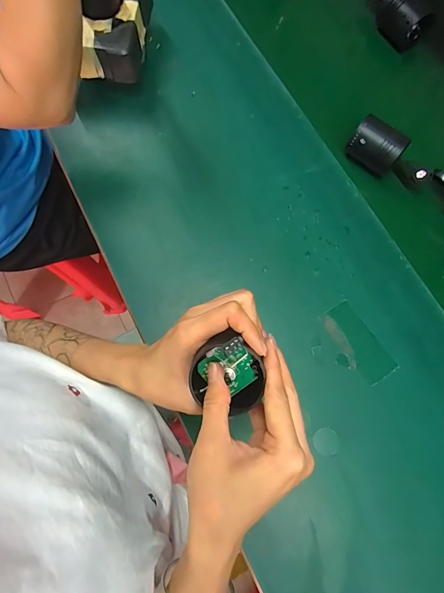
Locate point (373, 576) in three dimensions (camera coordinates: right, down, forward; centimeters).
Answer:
(15.7, 28.9, 36.4)

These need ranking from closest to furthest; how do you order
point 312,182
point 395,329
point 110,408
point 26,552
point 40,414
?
point 26,552, point 40,414, point 110,408, point 395,329, point 312,182

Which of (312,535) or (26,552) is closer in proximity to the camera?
(26,552)

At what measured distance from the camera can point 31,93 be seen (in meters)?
0.37

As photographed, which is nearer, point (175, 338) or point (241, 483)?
point (241, 483)

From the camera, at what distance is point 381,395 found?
412 millimetres

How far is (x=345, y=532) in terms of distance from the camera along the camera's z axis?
37.1cm

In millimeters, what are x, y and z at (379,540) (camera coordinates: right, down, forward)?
(165, 256, 368)

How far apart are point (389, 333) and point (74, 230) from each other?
57.6 centimetres

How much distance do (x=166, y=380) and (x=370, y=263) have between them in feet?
1.03

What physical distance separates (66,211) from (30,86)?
1.073 feet

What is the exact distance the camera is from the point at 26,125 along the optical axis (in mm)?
406

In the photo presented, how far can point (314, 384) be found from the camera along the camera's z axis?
1.364 feet

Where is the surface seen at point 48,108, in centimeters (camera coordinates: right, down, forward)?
(-19.2, -20.8, 39.1)

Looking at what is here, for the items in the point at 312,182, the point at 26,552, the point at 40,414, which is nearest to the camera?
the point at 26,552

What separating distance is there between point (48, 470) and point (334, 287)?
0.36m

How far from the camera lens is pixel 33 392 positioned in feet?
0.87

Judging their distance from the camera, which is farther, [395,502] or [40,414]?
[395,502]

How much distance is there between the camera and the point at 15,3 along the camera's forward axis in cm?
31.7

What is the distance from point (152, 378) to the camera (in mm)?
278

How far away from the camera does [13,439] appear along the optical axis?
9.07 inches

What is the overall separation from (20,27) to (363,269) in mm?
445

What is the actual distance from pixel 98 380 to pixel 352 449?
28.6 centimetres
